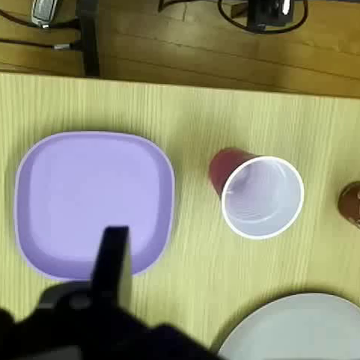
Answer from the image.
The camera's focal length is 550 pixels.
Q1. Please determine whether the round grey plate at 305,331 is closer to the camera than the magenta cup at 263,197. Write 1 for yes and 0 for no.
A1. 0

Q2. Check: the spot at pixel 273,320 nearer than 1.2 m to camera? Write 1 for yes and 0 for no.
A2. 1

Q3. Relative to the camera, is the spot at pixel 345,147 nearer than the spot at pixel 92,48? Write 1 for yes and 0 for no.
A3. 1

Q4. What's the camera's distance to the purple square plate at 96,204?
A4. 0.665 m

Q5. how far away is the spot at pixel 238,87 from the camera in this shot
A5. 1.427 m

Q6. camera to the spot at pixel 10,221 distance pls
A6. 0.651 m

